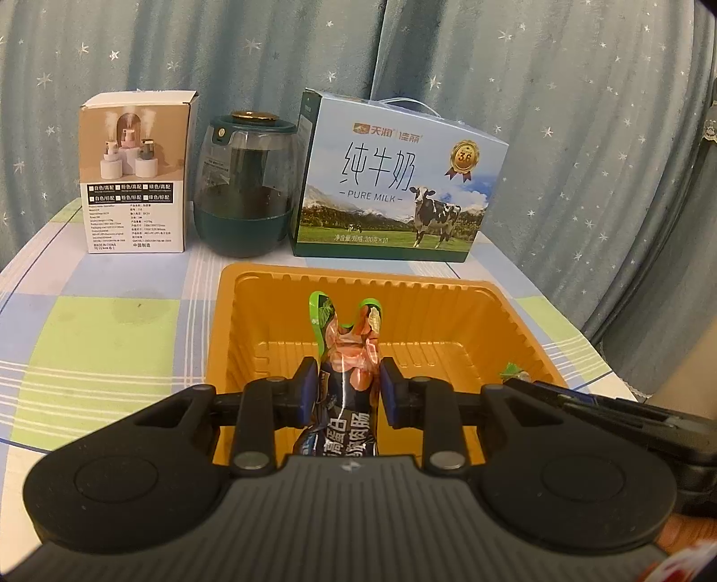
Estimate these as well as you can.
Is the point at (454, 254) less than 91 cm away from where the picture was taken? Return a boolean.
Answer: True
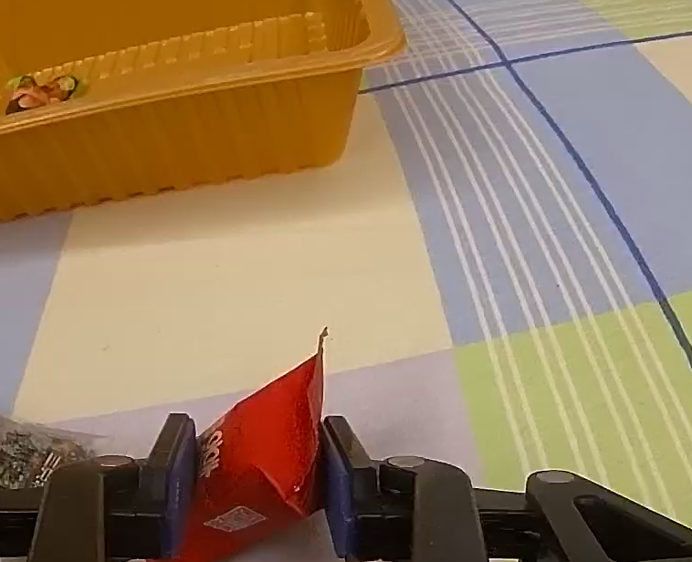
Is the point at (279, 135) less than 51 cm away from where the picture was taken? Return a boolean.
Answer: True
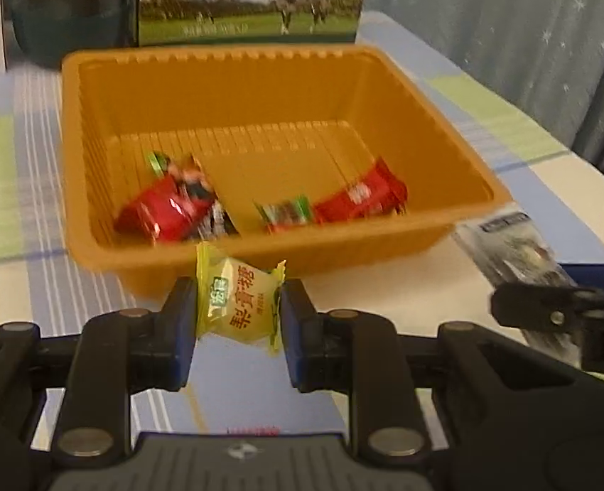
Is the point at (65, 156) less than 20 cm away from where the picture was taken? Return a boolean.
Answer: False
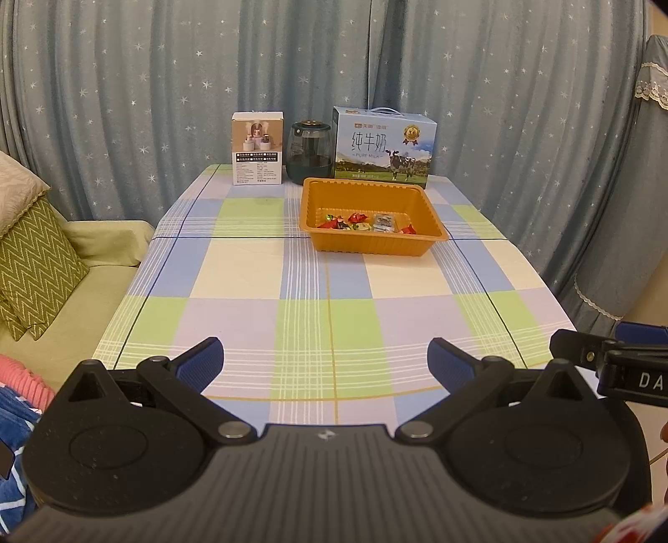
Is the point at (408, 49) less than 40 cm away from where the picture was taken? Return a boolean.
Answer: False
